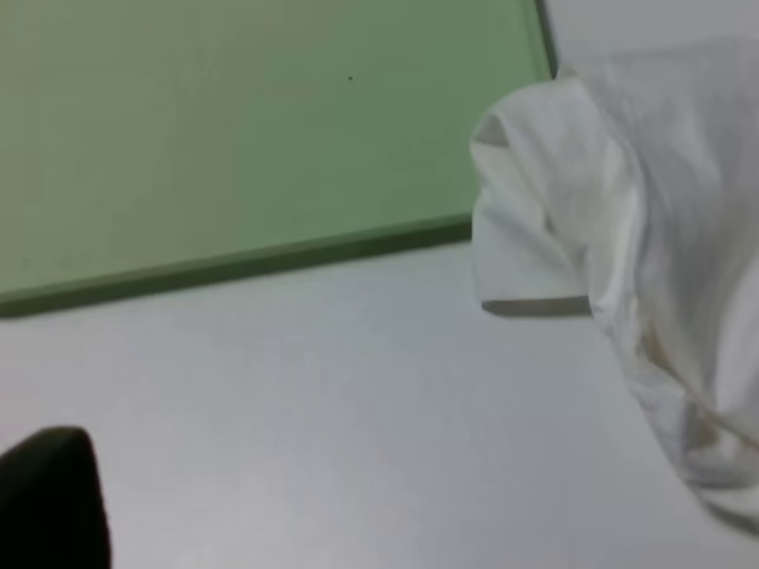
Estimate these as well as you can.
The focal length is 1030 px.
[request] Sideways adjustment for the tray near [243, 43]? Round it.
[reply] 3 inches to the left
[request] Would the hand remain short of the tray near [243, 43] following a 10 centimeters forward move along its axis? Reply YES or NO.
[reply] YES
